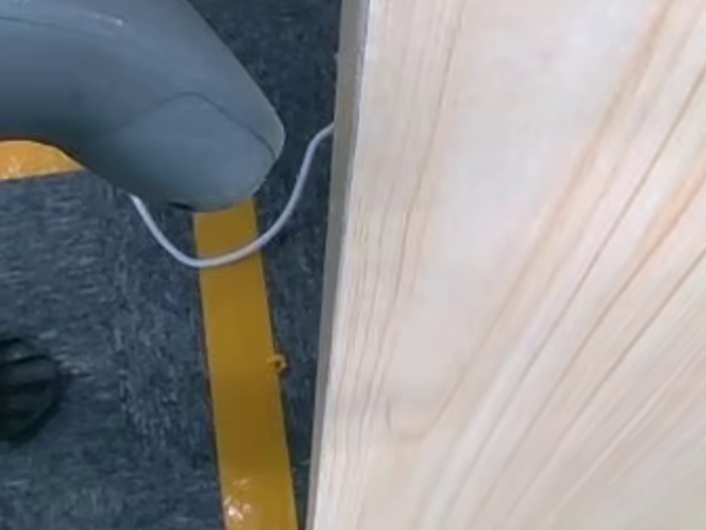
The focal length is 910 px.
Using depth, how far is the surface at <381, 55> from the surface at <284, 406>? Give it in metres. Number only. 0.640
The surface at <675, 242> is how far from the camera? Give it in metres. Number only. 0.227
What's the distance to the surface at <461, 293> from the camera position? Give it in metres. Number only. 0.229
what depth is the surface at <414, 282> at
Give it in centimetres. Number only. 22.0
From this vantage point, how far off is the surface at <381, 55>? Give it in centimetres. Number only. 15.5
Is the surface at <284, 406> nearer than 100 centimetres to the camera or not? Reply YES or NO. YES
